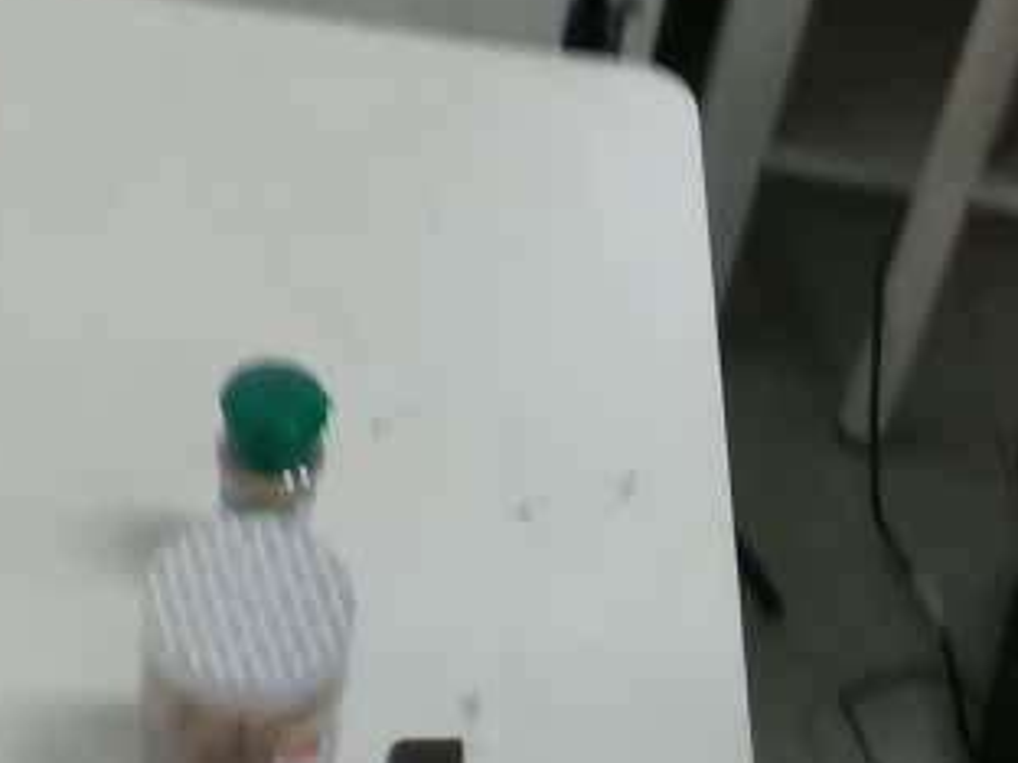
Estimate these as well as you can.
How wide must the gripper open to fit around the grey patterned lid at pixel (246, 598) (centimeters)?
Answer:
6.1 cm.
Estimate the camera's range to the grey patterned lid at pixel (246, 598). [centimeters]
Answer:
59.6 cm.
